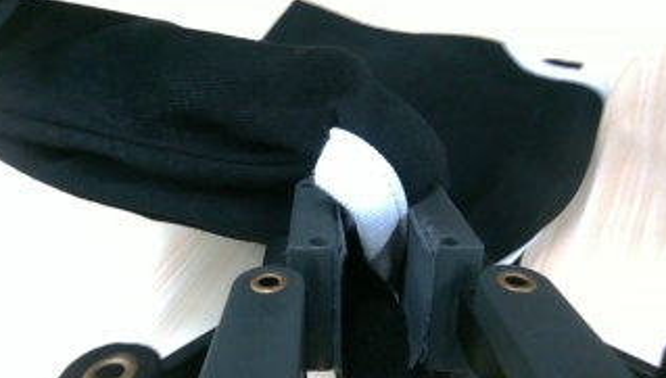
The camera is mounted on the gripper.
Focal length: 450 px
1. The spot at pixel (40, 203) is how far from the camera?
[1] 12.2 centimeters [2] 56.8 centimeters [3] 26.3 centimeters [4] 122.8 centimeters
[3]
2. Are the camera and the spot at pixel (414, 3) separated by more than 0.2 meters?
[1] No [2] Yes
[2]
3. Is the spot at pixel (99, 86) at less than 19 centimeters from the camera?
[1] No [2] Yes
[2]
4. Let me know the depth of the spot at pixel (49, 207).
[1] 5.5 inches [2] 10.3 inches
[2]
